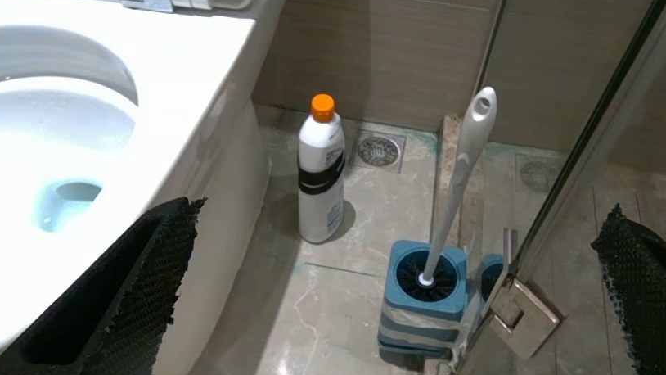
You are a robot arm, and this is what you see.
**To give the toilet brush at (427,290) more sideways clearance from the cleaner at (321,138), which way should the toilet brush at (427,290) be slid in the image, right or left?**
Right

**Sweeping the cleaner at (321,138) farther from the toilet brush at (427,290): fingers go on which side of the cleaner at (321,138), right or left, in the camera view?**
Right

